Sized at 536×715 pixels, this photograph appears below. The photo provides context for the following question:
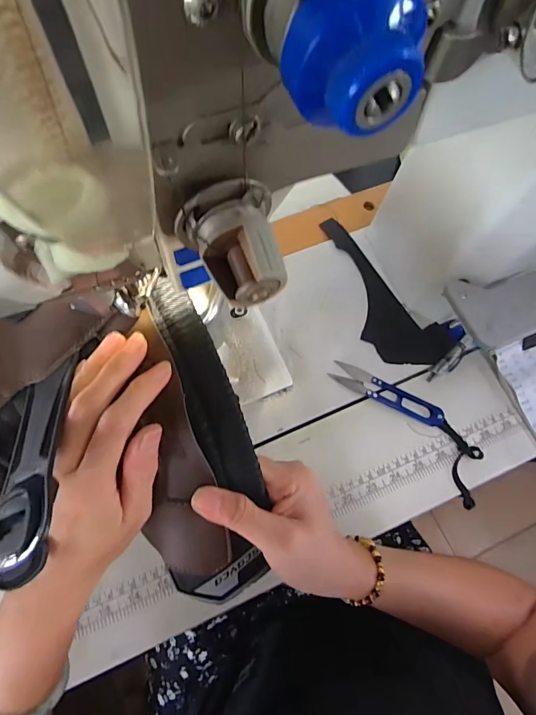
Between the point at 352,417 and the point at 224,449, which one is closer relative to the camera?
the point at 224,449

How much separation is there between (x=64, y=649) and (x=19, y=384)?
166mm

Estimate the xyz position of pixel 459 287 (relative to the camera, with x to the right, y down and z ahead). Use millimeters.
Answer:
(170, -62, 367)

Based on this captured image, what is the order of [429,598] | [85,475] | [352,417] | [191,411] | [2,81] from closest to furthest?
[2,81]
[85,475]
[191,411]
[429,598]
[352,417]

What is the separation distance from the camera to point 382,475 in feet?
1.302

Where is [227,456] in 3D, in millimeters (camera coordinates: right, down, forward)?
(-24, 58, 242)

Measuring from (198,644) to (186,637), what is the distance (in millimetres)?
16

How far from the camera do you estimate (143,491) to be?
0.736 ft

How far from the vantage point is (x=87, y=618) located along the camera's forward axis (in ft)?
1.154

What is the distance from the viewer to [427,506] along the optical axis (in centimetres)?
38.2

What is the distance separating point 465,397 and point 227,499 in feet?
0.993

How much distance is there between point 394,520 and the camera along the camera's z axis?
1.231ft

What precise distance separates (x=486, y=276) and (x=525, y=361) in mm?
142

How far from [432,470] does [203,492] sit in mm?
256

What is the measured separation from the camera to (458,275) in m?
0.368

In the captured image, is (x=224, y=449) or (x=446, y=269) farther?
(x=446, y=269)

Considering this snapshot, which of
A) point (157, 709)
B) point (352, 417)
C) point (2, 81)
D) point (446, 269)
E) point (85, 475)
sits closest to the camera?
point (2, 81)

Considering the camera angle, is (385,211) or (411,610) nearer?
(411,610)

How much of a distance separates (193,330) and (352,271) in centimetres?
27.9

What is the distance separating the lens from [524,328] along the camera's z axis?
358 millimetres

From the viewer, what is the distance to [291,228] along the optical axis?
1.627 feet

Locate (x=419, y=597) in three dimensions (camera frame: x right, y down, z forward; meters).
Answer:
(0.117, 0.186, 0.320)

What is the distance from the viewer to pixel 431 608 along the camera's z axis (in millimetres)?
316
